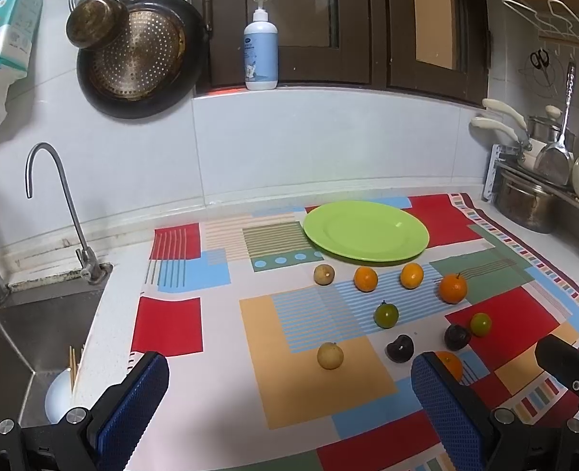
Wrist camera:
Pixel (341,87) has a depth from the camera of 54.2 centimeters.
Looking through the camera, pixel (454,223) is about 55.8 centimeters away.
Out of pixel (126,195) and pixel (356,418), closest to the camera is pixel (356,418).
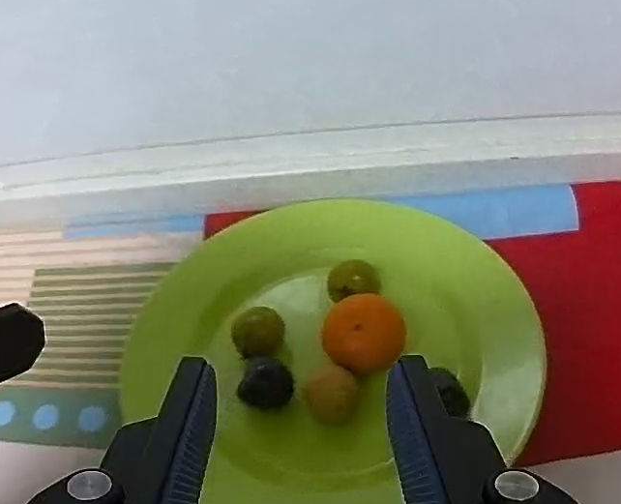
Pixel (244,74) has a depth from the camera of 33.6 centimeters.
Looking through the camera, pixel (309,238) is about 36.4 centimeters away.
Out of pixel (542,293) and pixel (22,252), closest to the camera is pixel (542,293).
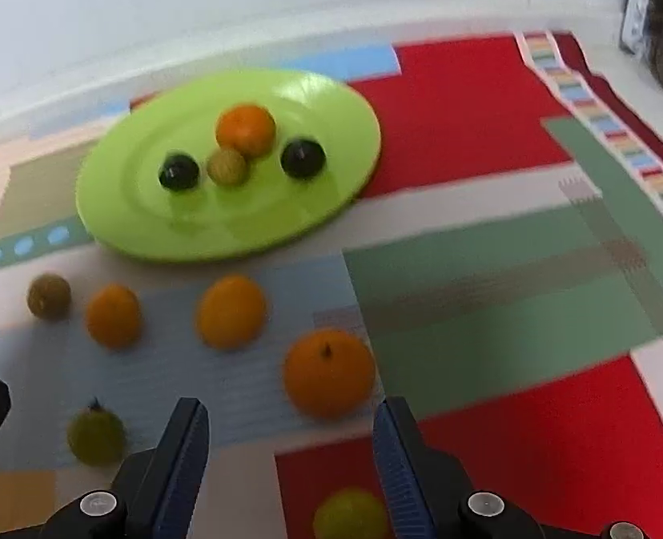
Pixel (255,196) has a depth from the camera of 31.4 centimeters.
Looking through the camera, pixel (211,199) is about 31.7 centimeters away.
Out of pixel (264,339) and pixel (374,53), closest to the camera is pixel (264,339).
